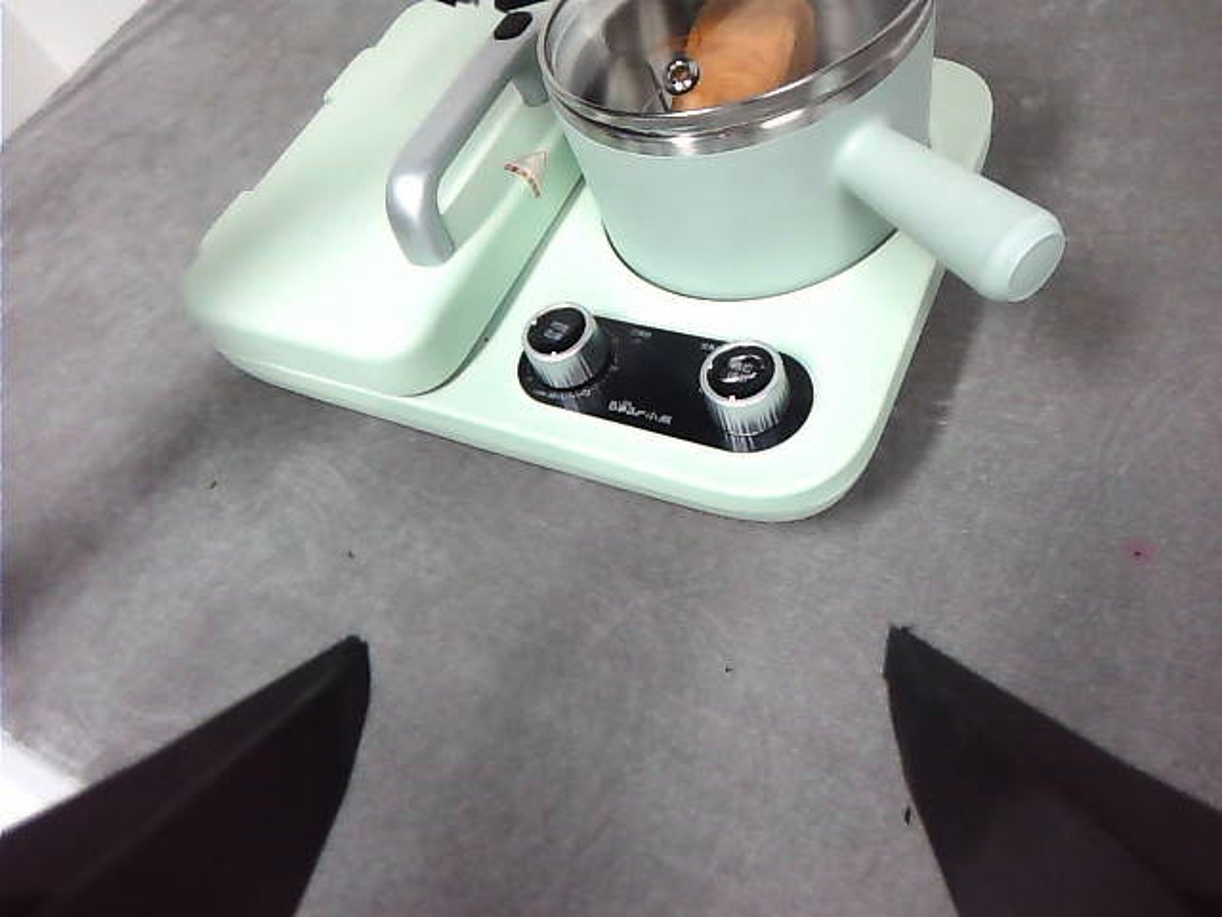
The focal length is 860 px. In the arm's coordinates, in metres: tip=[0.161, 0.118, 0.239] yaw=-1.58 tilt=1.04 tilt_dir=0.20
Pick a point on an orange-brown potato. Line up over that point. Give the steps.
Orange-brown potato: at (753, 46)
Where the gripper would land: (839, 914)
Offset right in the image ~ 0.023 m (measured parallel to the ground, though from here the point appears left of the landing spot)
Offset up in the image ~ 0.279 m
Image right, in the arm's axes = (cos(yaw), sin(yaw)) = (cos(-1.58), sin(-1.58)) = (-0.009, -1.000)
Image up, in the arm's axes = (-sin(yaw), cos(yaw)) = (1.000, -0.009)
Move = offset right * image right + offset up * image up = 0.023 * (-0.009, -1.000) + 0.279 * (1.000, -0.009) = (0.279, -0.026) m
Target = tip + move = (0.161, 0.118) + (0.279, -0.026) = (0.440, 0.092) m
Length of the move = sqrt(0.279**2 + (-0.026)**2) = 0.280 m
Already lined up (within 0.02 m)? 0.280 >= 0.02, so no
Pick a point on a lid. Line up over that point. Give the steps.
Lid: at (646, 75)
Where the gripper would land: (839, 914)
Offset right in the image ~ -0.021 m
Offset up in the image ~ 0.287 m
Image right, in the arm's axes = (cos(yaw), sin(yaw)) = (cos(-1.58), sin(-1.58)) = (-0.009, -1.000)
Image up, in the arm's axes = (-sin(yaw), cos(yaw)) = (1.000, -0.009)
Move = offset right * image right + offset up * image up = -0.021 * (-0.009, -1.000) + 0.287 * (1.000, -0.009) = (0.287, 0.018) m
Target = tip + move = (0.161, 0.118) + (0.287, 0.018) = (0.448, 0.136) m
Length of the move = sqrt(0.287**2 + 0.018**2) = 0.288 m
Already lined up (within 0.02 m)? 0.288 >= 0.02, so no
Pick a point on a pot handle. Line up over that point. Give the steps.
Pot handle: at (999, 239)
Where the gripper would land: (839, 914)
Offset right in the image ~ 0.089 m
Offset up in the image ~ 0.171 m
Image right, in the arm's axes = (cos(yaw), sin(yaw)) = (cos(-1.58), sin(-1.58)) = (-0.009, -1.000)
Image up, in the arm's axes = (-sin(yaw), cos(yaw)) = (1.000, -0.009)
Move = offset right * image right + offset up * image up = 0.089 * (-0.009, -1.000) + 0.171 * (1.000, -0.009) = (0.170, -0.091) m
Target = tip + move = (0.161, 0.118) + (0.170, -0.091) = (0.331, 0.027) m
Length of the move = sqrt(0.170**2 + (-0.091)**2) = 0.193 m
Already lined up (within 0.02 m)? 0.193 >= 0.02, so no
